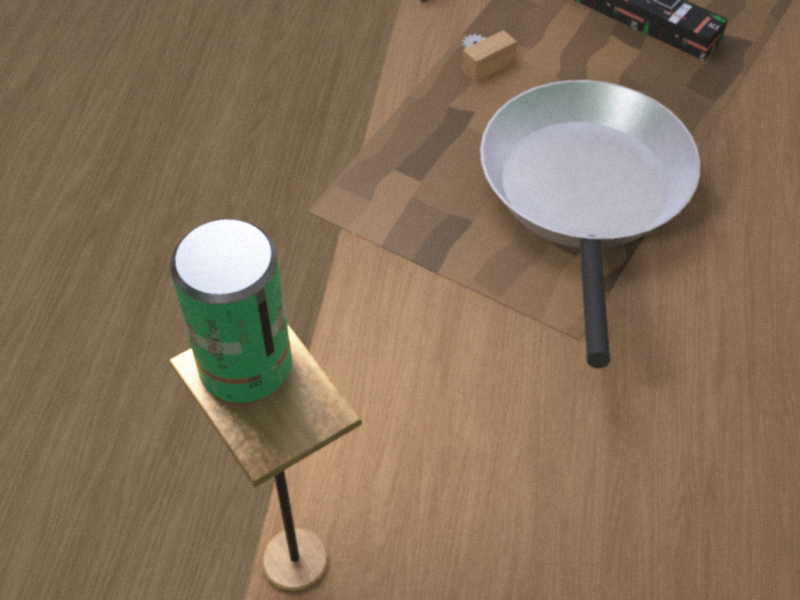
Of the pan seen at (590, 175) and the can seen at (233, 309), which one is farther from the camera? The pan, it's more distant.
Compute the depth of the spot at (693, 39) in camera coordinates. It's about 4.6 ft away.
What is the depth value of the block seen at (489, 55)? About 4.5 ft from the camera.
